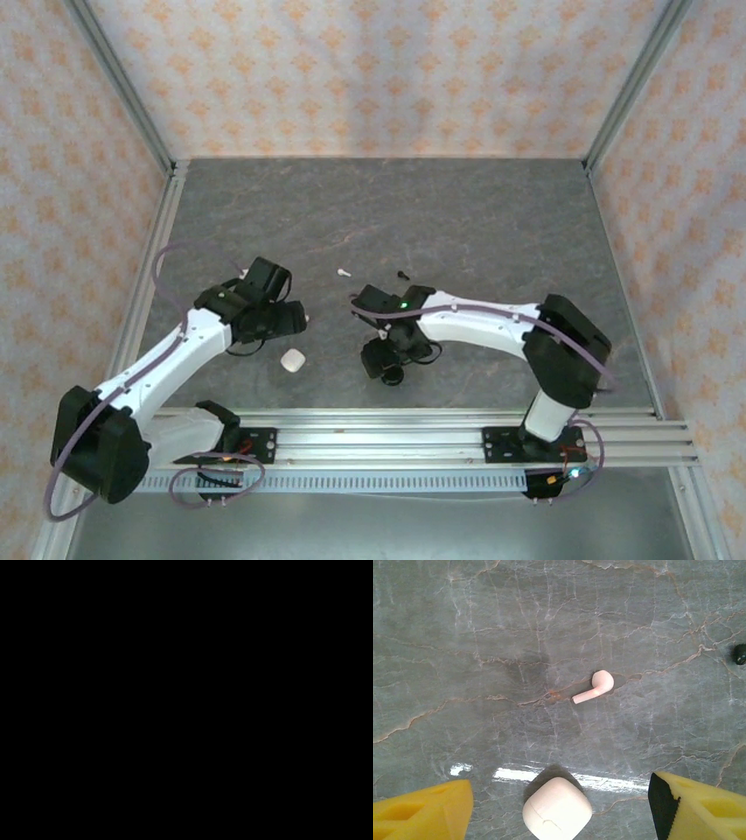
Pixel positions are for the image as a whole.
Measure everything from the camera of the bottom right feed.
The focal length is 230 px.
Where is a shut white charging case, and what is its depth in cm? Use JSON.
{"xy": [557, 810], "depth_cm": 16.4}
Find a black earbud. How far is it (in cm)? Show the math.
Location: (739, 654)
Endpoints: (738, 645), (738, 665)
Size in the image = 665 - 645 = 20 px
True size: about 1.6 cm
Distance = focal length * true size / size in the image = 230 * 1.6 / 20 = 18.4 cm
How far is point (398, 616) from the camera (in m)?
0.15
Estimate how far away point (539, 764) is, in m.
0.18
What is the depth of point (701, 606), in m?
0.18
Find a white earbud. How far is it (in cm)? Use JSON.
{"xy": [597, 685], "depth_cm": 16.7}
